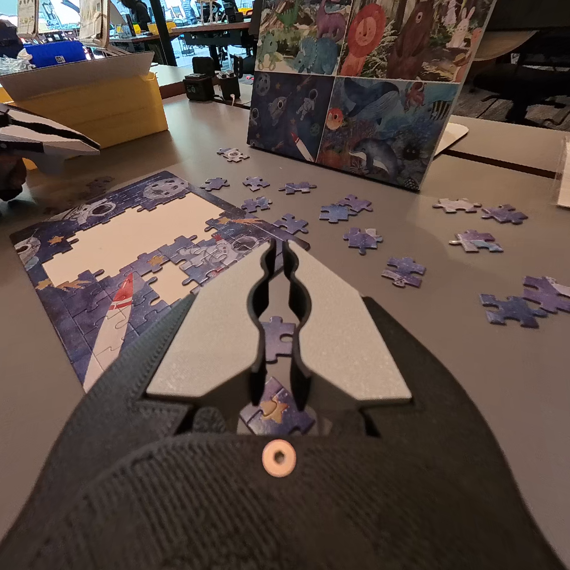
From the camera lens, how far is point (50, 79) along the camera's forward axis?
1.308ft

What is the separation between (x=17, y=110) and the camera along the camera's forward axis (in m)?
0.349

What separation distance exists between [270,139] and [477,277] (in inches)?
14.15

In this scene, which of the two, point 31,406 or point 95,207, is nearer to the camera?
point 31,406

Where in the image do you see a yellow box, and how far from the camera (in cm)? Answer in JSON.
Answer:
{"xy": [101, 112], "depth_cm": 48.0}

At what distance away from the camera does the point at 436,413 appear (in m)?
0.063

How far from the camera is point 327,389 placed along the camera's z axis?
0.069 m

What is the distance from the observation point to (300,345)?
78mm

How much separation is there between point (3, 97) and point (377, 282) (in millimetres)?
824

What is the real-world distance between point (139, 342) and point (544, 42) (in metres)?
2.474

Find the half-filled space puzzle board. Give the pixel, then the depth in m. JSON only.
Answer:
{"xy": [122, 234], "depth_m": 0.318}

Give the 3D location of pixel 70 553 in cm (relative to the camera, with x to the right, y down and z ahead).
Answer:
(-3.1, 3.8, 4.2)

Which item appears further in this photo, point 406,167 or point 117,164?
point 117,164

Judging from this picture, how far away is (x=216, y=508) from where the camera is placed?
4.6 cm

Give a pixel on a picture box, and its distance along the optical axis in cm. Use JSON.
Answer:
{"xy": [354, 80], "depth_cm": 33.5}

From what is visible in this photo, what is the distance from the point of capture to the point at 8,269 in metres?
0.287

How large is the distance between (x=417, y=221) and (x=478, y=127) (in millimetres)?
317

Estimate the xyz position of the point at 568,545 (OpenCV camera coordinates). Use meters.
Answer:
(0.123, 0.113, 0.130)

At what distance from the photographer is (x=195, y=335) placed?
8.0 centimetres

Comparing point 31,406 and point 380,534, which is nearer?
point 380,534
